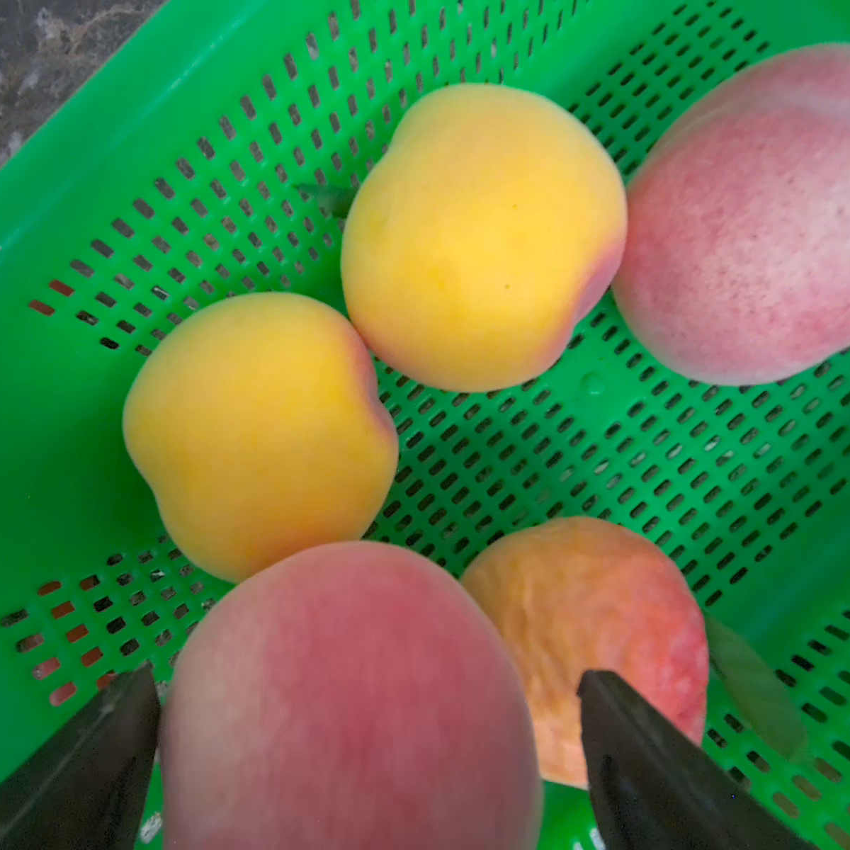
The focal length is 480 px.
**How far sideways must you move the gripper to be aligned with the basket near (840, 497)? Give it in millimetres. Reply in plain English.**
Roughly 172 millimetres to the right for the basket near (840, 497).

**Tell me how much farther the gripper must advance to line up with the basket near (840, 497). Give it in millimetres. Reply in plain English.**
80 millimetres ahead.

